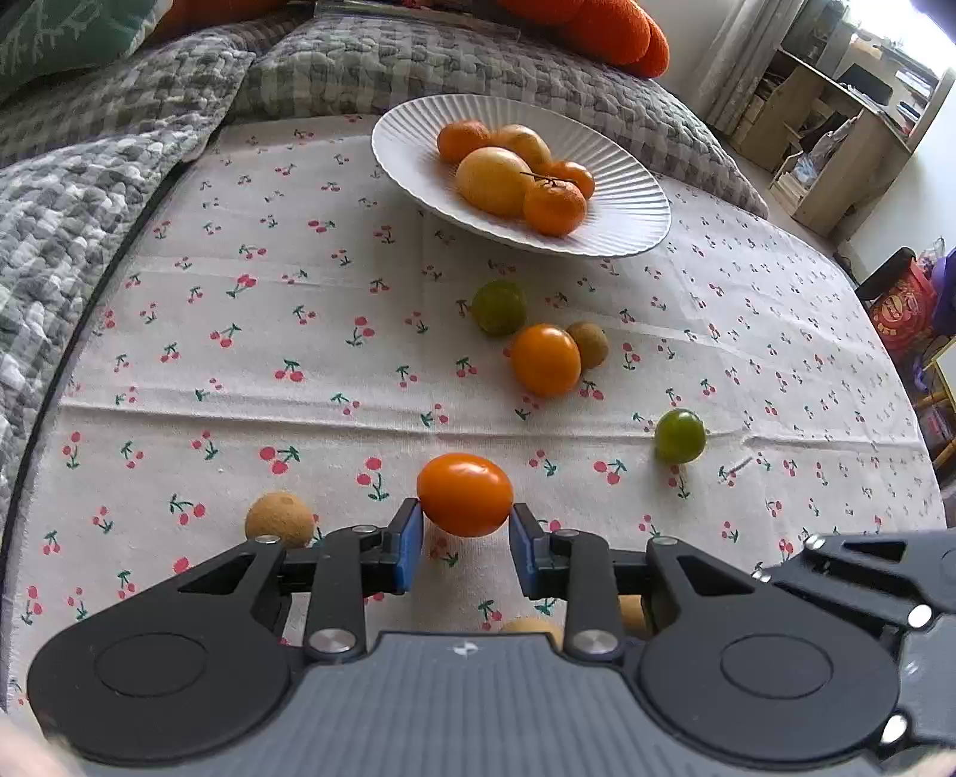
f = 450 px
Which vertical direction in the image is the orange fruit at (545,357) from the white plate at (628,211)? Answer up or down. down
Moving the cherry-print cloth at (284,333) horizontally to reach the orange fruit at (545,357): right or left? right
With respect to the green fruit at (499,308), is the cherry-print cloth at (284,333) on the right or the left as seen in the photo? left
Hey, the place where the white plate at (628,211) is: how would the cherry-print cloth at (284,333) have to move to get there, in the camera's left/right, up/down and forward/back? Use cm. right: 20, up: 10 and forward: 7
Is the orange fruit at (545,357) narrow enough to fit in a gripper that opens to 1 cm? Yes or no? No
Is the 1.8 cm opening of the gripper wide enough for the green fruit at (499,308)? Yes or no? No
